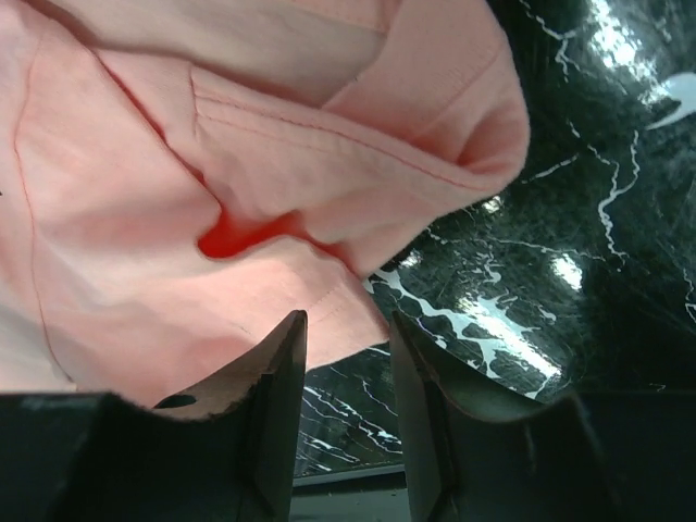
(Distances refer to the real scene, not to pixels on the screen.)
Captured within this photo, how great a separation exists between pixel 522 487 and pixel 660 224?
108 mm

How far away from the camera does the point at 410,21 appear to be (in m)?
0.089

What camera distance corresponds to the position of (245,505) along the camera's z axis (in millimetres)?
70

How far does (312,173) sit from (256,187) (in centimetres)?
2.2

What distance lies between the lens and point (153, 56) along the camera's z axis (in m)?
0.116

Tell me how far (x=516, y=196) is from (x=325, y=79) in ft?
0.209

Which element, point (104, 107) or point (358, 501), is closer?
point (104, 107)

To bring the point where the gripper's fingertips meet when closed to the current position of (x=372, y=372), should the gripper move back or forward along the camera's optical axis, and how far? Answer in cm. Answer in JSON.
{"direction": "forward", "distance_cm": 7.3}

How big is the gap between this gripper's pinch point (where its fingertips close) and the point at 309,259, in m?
0.026

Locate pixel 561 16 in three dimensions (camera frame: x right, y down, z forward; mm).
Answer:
(45, -54, 91)

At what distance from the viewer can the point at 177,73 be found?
116 mm

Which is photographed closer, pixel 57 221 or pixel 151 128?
pixel 151 128

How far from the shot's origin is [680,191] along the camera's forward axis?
0.366 feet

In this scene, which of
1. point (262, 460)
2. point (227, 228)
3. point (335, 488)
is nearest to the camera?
point (262, 460)

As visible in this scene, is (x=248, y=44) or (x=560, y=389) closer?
(x=248, y=44)

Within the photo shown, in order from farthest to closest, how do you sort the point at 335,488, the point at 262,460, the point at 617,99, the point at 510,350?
the point at 335,488
the point at 510,350
the point at 617,99
the point at 262,460

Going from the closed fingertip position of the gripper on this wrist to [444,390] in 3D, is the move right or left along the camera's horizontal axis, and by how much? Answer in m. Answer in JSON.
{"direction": "right", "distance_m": 0.019}

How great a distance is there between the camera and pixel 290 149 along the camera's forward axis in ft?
0.385

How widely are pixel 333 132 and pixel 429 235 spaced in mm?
53

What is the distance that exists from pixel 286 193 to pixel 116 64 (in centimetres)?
5.9

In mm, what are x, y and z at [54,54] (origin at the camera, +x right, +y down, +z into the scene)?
(-82, -58, 116)

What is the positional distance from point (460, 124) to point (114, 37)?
9.7 cm

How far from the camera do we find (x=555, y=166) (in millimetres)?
115

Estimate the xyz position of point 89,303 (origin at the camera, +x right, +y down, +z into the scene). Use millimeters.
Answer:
(-130, 19, 210)

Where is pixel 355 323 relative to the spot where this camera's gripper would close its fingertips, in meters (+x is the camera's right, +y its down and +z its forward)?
(0.003, 0.003, 0.013)

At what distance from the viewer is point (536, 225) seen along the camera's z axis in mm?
131

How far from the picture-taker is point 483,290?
157 mm
